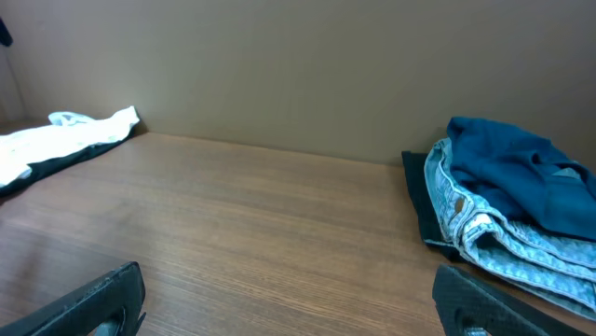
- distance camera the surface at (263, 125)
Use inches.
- Roughly 25.9 inches from the viewpoint.
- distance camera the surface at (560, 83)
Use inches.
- Roughly 18.4 inches from the viewpoint.
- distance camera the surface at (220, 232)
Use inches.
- Roughly 16.1 inches from the viewpoint.
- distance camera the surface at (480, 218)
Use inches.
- Roughly 12.7 inches from the viewpoint.
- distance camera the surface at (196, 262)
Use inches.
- Roughly 14.1 inches from the viewpoint.
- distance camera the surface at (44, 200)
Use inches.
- Roughly 18.5 inches from the viewpoint.
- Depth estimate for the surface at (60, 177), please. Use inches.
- Somewhere near 21.2 inches.
